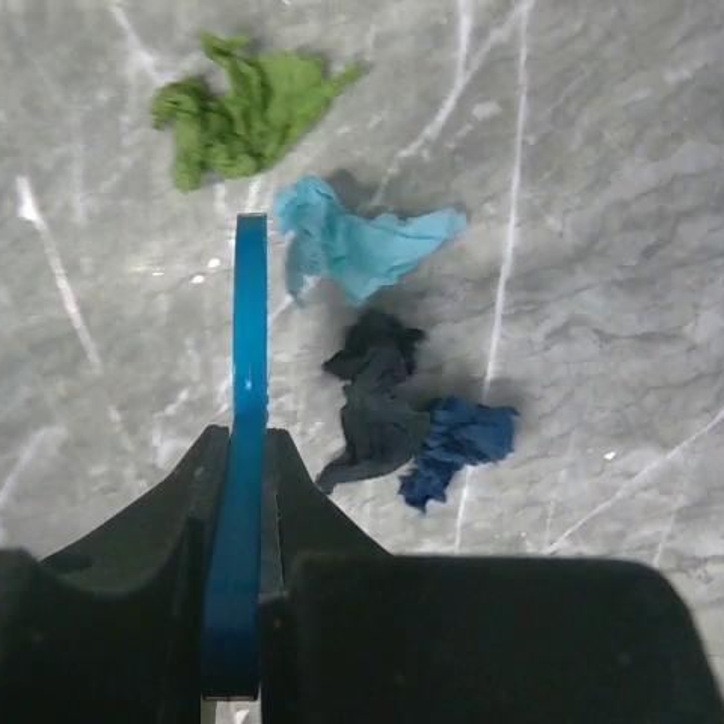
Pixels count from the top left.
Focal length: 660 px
Tell me the gap between the fingertips and the thin blue blade. Use millimeters.
Around 66 millimetres to the thin blue blade.
